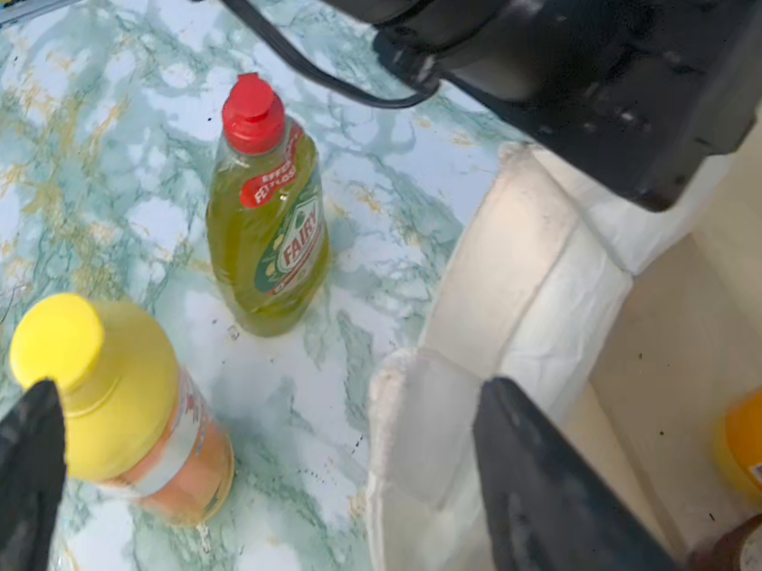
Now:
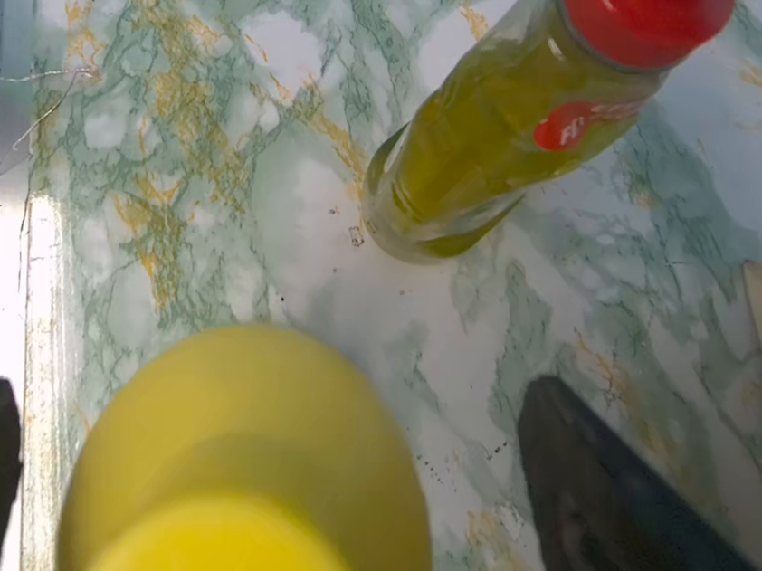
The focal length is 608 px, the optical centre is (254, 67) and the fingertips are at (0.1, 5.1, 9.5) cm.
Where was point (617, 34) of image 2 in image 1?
[246, 141]
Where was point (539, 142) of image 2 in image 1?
[246, 205]
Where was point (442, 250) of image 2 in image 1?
[280, 314]
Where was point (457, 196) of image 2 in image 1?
[244, 262]
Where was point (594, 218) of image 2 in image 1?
[385, 263]
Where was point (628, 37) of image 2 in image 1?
[251, 140]
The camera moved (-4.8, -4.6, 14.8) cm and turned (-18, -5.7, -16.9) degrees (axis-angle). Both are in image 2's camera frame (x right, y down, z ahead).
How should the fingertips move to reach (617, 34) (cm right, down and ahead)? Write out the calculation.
Match in image 1: (246, 141)
Lens distortion: small
Without the rotation = (246, 141) rotated by (18, 5.7, 16.9) degrees = (313, -46)
Disparity in x = 313 − 617 = -304 px
Pixels from centre = 313 − 254 = 59 px
Depth = (focal length × move right − pixels from centre × move ahead) / disparity = (608 × (-4.8) − 59 × 14.8) / (-304) = (-2918.4 − 873.2) / (-304) = -3791.6 / (-304) = 12.5 cm
Right of the camera = (x − centre x) × depth / focal length = (617 − 254) × 12.5 / 608 = 7.5 cm
Down from the camera = (y − centre y) × depth / focal length = (34 − 67) × 12.5 / 608 = -0.7 cm
Offset = (right, down, depth) − fingertips = (7.5, -0.7, 12.5) − (0.1, 5.1, 9.5) = (7.4, -5.8, 3.0) cm
Would closing now pinch that exact spot? no
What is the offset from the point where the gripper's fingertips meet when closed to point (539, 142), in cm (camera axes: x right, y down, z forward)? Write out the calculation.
Match in image 1: (246, 205)
Lens distortion: small
Without the rotation = (246, 205) rotated by (18, 5.7, 16.9) degrees = (295, 15)
Disparity in x = 295 − 539 = -244 px
Pixels from centre = 295 − 254 = 41 px
Depth = (focal length × move right − pixels from centre × move ahead) / disparity = (608 × (-4.8) − 41 × 14.8) / (-244) = (-2918.4 − 606.8) / (-244) = -3525.2 / (-244) = 14.4 cm
Right of the camera = (x − centre x) × depth / focal length = (539 − 254) × 14.4 / 608 = 6.8 cm
Down from the camera = (y − centre y) × depth / focal length = (142 − 67) × 14.4 / 608 = 1.8 cm
Offset = (right, down, depth) − fingertips = (6.8, 1.8, 14.4) − (0.1, 5.1, 9.5) = (6.7, -3.3, 4.9) cm
Would closing now pinch that exact spot? no
